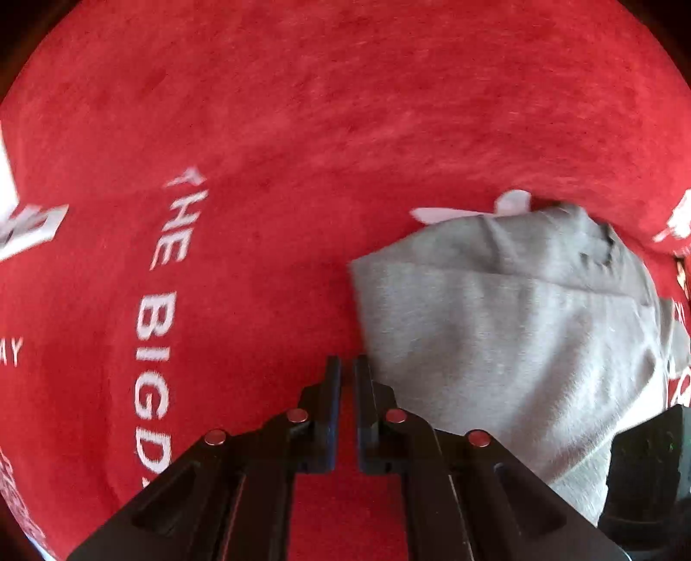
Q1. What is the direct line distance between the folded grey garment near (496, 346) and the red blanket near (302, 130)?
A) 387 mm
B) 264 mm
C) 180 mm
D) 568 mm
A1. C

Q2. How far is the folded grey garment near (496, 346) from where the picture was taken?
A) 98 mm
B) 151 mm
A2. B

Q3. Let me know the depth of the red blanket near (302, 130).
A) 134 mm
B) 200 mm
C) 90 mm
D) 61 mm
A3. A

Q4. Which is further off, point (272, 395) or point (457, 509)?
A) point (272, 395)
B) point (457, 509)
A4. A

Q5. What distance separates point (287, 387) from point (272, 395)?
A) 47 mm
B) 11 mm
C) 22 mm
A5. B

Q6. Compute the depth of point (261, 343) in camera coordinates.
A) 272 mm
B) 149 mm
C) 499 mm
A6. B

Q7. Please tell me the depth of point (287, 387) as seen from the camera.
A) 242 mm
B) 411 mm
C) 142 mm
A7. C

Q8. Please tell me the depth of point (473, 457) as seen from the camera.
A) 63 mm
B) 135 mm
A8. A

